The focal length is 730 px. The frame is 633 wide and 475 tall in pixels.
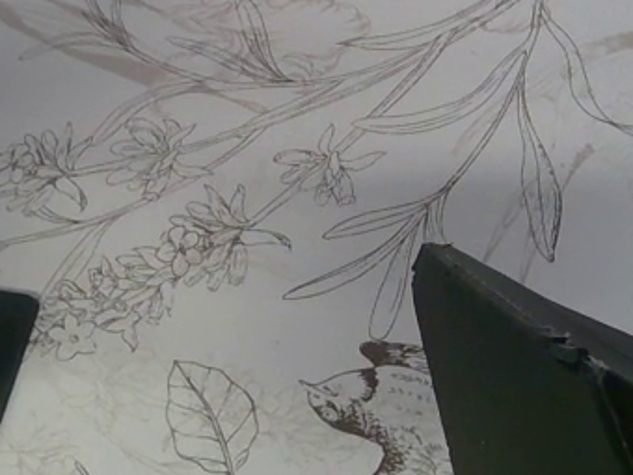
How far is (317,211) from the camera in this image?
304 millimetres

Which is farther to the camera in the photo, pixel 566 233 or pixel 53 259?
pixel 53 259

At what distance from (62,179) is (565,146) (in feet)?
0.710

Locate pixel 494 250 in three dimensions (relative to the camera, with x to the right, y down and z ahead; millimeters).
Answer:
(65, 4, 287)

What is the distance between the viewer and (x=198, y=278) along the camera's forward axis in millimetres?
299

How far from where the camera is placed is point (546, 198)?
292 millimetres

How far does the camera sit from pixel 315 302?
0.288m

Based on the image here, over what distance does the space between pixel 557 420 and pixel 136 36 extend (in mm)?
312

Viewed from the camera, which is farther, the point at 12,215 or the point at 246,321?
the point at 12,215

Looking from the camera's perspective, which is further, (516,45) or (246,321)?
(516,45)

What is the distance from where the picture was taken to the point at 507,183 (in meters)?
0.297

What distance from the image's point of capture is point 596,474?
88 mm

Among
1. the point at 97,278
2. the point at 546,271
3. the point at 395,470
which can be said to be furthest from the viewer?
the point at 97,278

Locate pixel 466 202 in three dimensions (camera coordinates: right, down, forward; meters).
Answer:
(0.057, -0.014, 0.296)

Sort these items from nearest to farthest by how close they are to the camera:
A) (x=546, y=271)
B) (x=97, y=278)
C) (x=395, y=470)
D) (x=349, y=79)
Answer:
(x=395, y=470)
(x=546, y=271)
(x=97, y=278)
(x=349, y=79)

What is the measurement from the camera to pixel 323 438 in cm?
26.8

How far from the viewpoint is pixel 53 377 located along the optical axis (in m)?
0.290

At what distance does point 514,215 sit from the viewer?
292mm

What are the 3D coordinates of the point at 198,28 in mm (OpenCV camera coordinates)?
(-58, -103, 352)

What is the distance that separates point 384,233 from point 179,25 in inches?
6.01

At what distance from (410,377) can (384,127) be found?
105mm

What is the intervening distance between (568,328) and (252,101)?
0.245m

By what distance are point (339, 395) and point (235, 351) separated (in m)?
0.043
